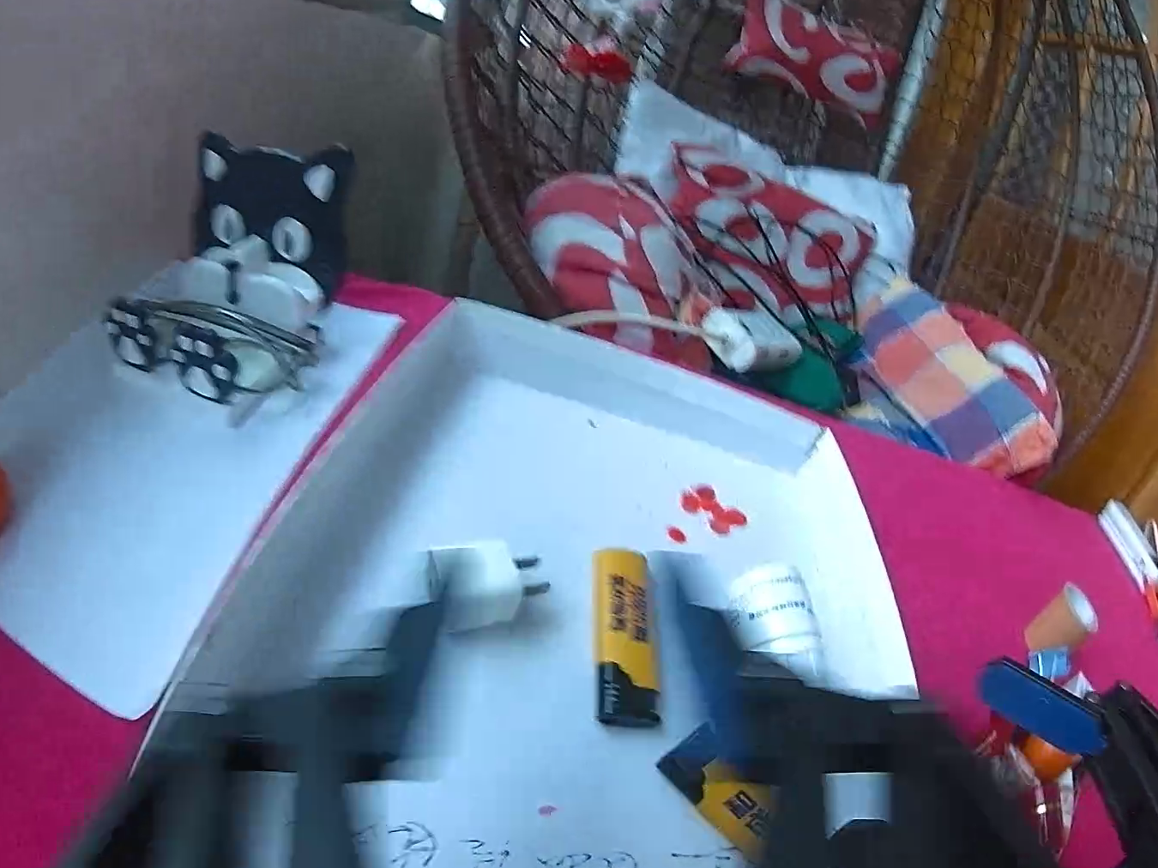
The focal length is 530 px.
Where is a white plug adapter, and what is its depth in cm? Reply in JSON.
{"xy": [480, 577], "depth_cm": 17.8}
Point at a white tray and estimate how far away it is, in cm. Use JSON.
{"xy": [552, 442], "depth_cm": 28.9}
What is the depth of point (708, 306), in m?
0.45
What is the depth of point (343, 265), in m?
0.27
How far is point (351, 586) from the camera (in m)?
0.19
